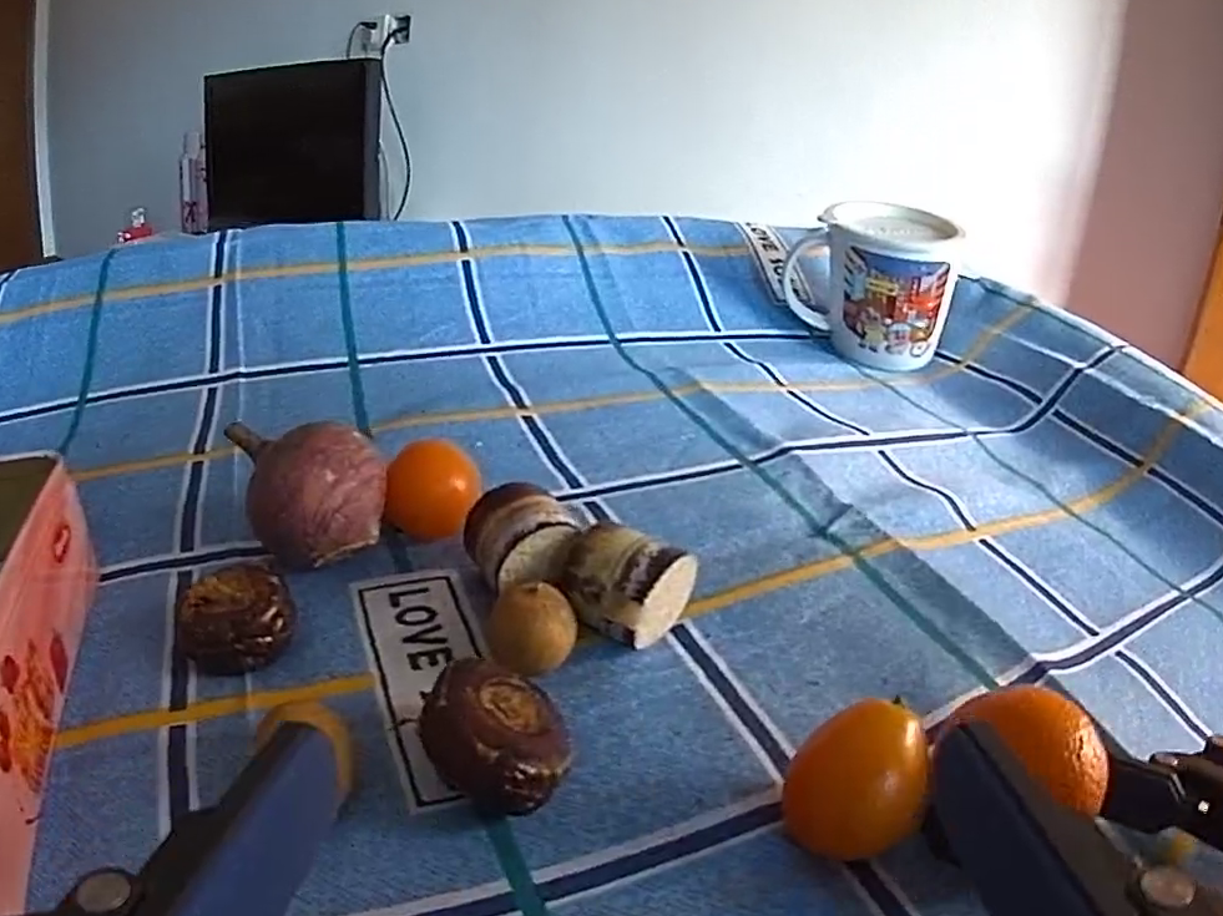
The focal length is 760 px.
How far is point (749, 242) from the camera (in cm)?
53.8
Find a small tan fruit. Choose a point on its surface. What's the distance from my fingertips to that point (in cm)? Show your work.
Where the fingertips would meet: at (632, 715), depth: about 13.1 cm
Small tan fruit: at (534, 627), depth: about 20.7 cm
Ahead = object depth - fingertip depth = 20.7 - 13.1 = 7.6 cm
Right of the fingertips: about -2.7 cm
Down from the fingertips: about -0.4 cm
Total distance = sqrt(ahead^2 + right^2 + down^2) = sqrt(7.6^2 + (-2.7)^2 + (-0.4)^2) = 8.1 cm
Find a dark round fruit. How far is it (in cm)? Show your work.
Pixel: (494, 732)
Edges: (429, 692), (560, 783)
Size in the image = sqrt((560 - 429)^2 + (783 - 692)^2) = 160 px
Real size: about 3.6 cm
Depth = focal length * real size / size in the image = 760 * 3.6 / 160 = 17.1 cm
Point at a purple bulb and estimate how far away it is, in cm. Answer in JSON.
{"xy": [314, 491], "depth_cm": 22.1}
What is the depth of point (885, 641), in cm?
23.9
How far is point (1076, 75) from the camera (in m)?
0.842
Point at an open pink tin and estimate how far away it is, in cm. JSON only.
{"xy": [21, 724], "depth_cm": 14.4}
